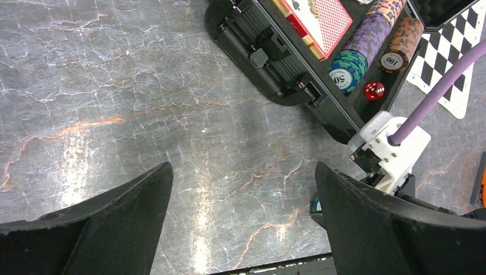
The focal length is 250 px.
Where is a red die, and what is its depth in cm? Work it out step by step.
Position in the image: (375, 88)
Endpoints: (364, 91), (384, 91)
Size in pixels = 384 - 364 = 20 px
Physical size ≈ 2.4 cm
Depth = focal length * physical size / size in pixels = 250 * 2.4 / 20 = 30.0 cm
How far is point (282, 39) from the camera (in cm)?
23.9
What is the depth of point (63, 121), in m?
0.216
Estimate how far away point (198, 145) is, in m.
0.269
